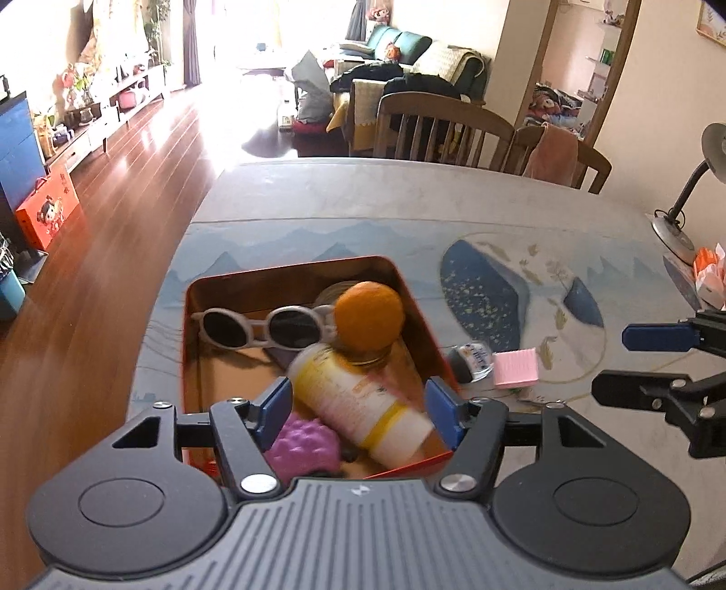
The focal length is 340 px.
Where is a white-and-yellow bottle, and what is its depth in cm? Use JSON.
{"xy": [359, 400], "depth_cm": 22.0}
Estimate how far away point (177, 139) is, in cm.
229.9
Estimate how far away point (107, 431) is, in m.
0.84
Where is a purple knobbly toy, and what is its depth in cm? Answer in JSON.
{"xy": [304, 447], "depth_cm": 19.2}
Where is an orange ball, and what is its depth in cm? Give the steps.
Pixel: (369, 318)
Endpoints: (366, 281), (371, 353)
Span in the image = √((371 - 366)² + (353 - 281)²) = 72 px
Actual span ≈ 5.4 cm
Depth = focal length × actual span / span in the image = 340 × 5.4 / 72 = 25.5 cm
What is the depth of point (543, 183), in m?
0.63
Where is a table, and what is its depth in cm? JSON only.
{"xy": [363, 204], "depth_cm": 46.6}
